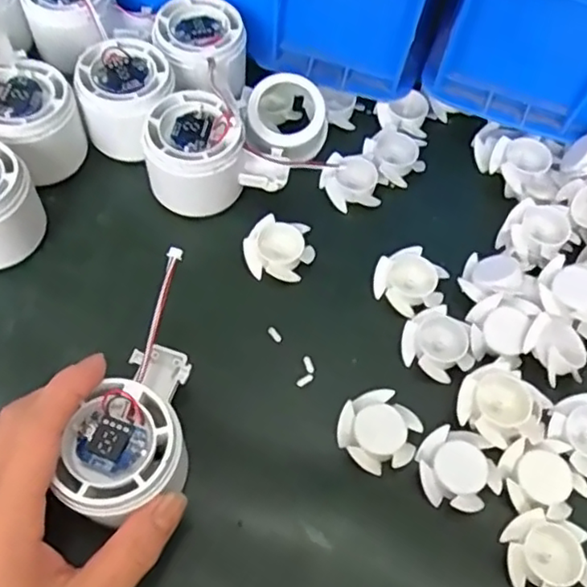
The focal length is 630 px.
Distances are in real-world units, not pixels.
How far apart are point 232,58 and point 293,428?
0.774 feet

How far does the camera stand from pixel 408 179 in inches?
16.35

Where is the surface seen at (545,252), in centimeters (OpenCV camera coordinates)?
(14.5, -2.3, 36.7)

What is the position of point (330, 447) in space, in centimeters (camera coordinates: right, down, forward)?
(1.9, 8.0, 32.5)

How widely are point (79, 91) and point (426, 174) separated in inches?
8.73

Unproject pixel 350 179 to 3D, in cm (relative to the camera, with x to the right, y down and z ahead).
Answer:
(3.6, -7.2, 40.3)

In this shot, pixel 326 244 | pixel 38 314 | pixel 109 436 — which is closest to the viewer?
pixel 109 436

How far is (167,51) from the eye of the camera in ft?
1.280

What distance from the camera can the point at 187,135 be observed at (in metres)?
0.358

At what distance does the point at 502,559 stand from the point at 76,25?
397mm

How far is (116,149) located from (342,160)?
143 millimetres

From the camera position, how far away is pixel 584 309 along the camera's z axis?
346mm

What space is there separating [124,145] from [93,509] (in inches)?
9.05

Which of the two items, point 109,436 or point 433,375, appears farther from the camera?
point 433,375

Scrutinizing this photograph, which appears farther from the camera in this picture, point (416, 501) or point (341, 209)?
point (341, 209)

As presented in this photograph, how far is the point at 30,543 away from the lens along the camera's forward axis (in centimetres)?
23.6

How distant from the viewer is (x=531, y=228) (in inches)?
15.26

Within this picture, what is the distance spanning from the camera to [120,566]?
0.249m

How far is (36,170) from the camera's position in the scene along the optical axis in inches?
14.42

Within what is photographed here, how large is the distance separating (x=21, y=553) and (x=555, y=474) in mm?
248

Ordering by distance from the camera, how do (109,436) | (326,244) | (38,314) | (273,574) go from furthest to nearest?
(326,244)
(38,314)
(273,574)
(109,436)

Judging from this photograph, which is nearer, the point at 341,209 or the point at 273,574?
the point at 273,574

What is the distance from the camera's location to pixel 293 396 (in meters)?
0.337
